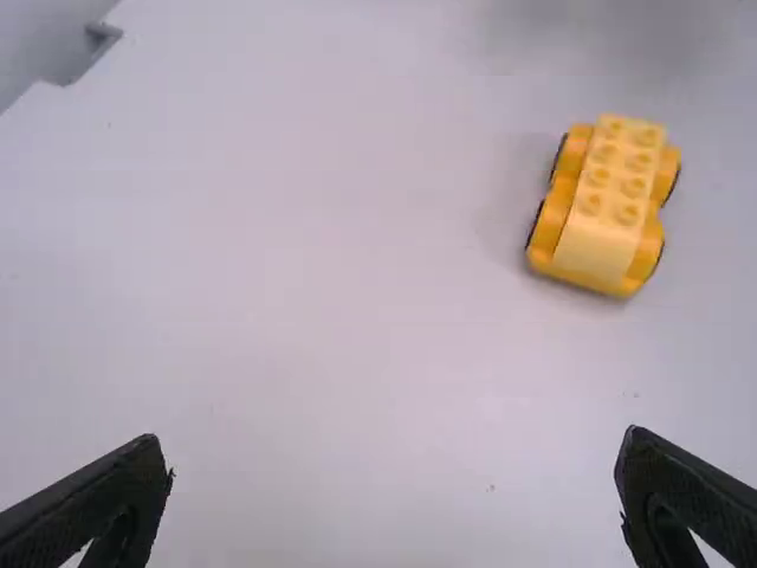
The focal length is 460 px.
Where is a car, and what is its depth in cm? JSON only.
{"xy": [602, 201], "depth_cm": 21.2}
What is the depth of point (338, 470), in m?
0.205
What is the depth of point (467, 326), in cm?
23.0
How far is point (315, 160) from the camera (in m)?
0.285
